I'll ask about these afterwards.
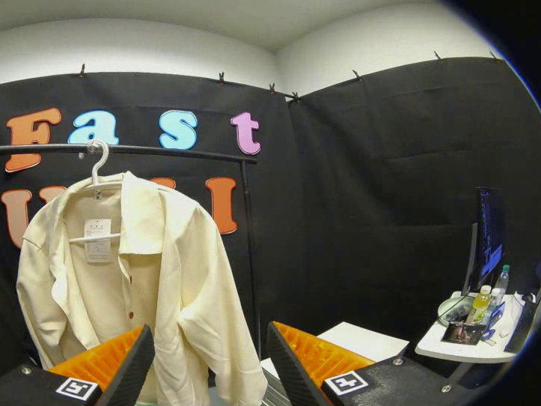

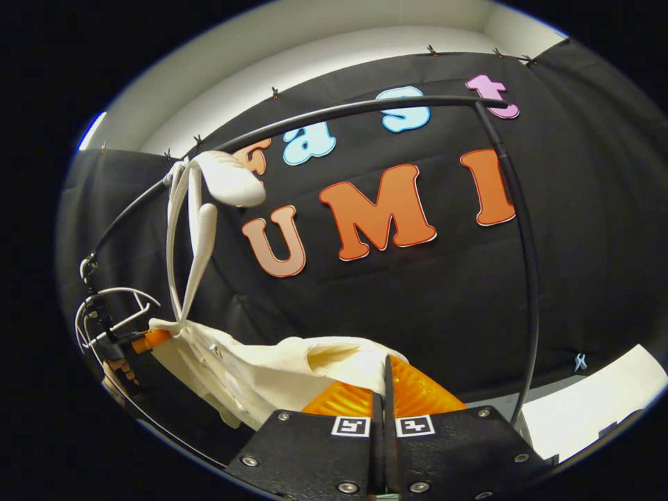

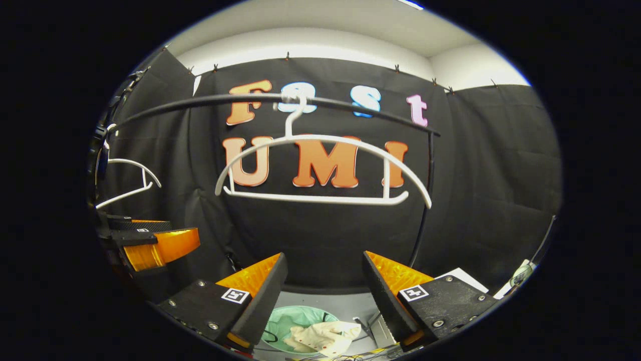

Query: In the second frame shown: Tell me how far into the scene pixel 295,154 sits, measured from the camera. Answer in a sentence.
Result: It's about 0.864 m away.
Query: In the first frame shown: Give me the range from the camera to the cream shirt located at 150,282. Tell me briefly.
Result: Roughly 0.351 m.
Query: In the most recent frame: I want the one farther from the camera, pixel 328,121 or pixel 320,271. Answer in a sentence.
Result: That would be pixel 320,271.
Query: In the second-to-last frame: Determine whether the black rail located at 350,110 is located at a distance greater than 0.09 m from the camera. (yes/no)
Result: yes
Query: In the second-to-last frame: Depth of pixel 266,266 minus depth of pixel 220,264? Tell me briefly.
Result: Approximately -0.156 m.
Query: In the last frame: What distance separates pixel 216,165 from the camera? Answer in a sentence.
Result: I'd estimate 0.874 m.
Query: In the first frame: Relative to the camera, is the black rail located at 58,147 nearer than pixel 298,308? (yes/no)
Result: yes
